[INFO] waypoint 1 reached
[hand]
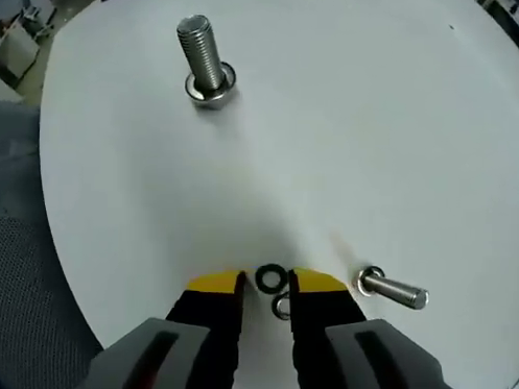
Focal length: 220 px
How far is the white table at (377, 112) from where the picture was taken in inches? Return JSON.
{"value_in": 5.8}

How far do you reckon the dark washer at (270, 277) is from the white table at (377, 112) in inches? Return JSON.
{"value_in": 5.6}

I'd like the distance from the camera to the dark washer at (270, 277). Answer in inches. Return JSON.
{"value_in": 5.0}

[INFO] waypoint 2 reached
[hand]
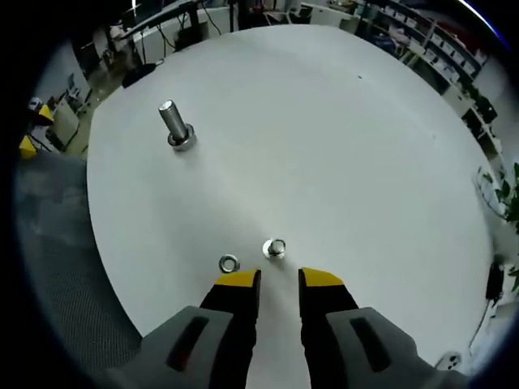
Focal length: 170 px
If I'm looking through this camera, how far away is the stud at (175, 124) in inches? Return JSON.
{"value_in": 6.2}

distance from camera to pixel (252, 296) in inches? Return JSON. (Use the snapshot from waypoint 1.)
{"value_in": 5.0}

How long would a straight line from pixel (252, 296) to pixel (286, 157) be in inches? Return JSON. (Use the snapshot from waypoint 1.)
{"value_in": 3.6}

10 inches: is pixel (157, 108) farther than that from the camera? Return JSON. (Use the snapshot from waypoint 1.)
{"value": false}

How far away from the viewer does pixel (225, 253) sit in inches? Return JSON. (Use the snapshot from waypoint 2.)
{"value_in": 6.0}

